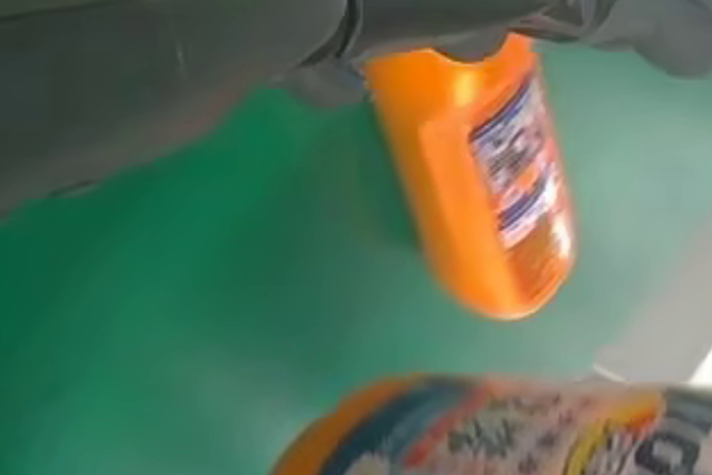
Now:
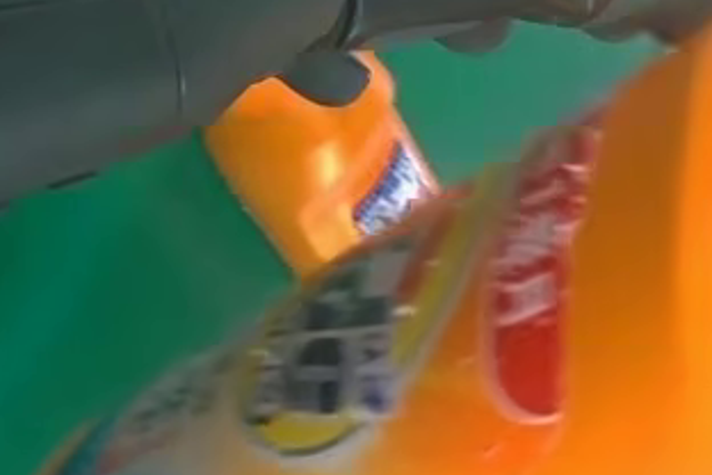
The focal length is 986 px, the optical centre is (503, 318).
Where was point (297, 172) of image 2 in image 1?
[436, 94]
